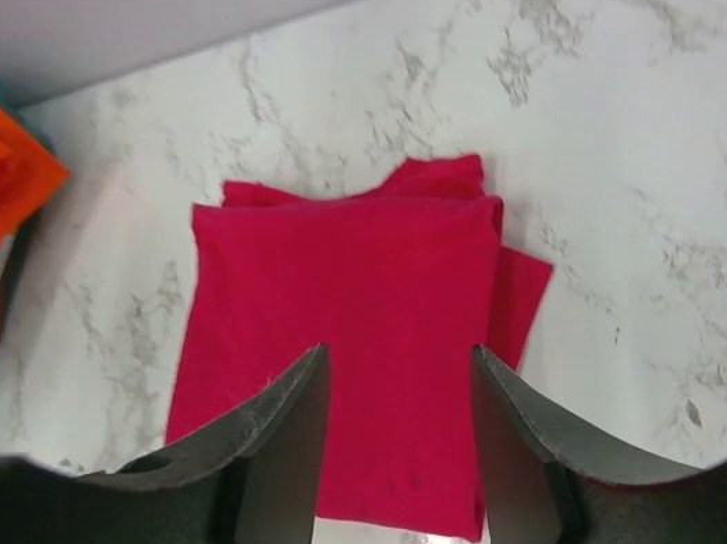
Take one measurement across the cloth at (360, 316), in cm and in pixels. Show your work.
True size ~ 22.2 cm
Edges: (328, 517), (381, 186)
Size in pixels = sqrt((381 - 328)**2 + (517 - 186)**2) = 335 px
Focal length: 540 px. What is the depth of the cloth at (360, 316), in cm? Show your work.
Distance from the camera = focal length * true size / size in pixels = 540 * 22.2 / 335 = 35.8 cm
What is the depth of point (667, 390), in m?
0.28
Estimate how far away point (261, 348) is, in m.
0.37
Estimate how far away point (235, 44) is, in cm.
50.7
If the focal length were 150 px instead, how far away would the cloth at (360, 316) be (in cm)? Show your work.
Distance from the camera = focal length * true size / size in pixels = 150 * 22.2 / 335 = 9.9 cm
